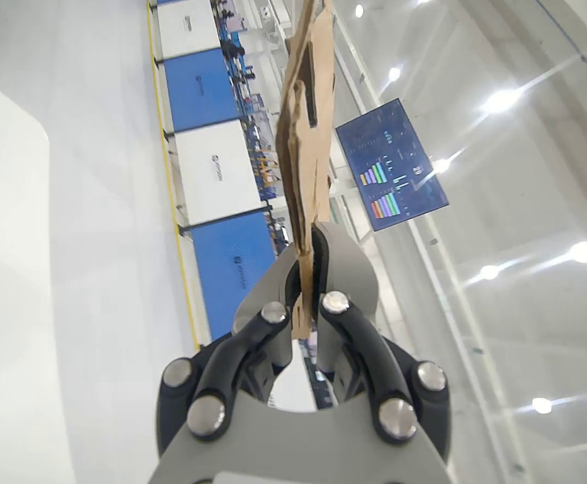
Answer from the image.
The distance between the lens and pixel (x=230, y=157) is 383.9 centimetres.
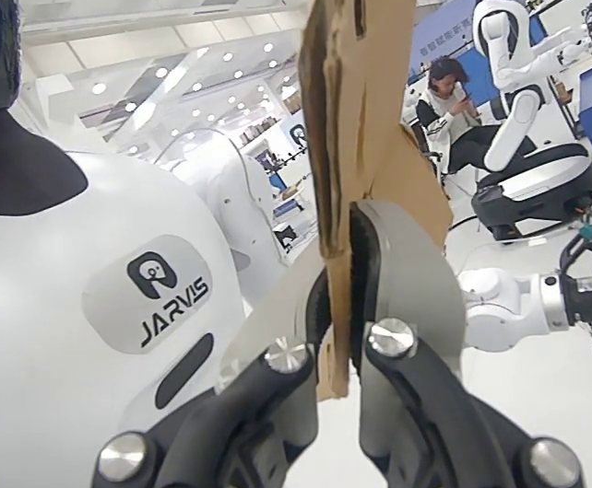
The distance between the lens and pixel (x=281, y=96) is 640.7 centimetres.
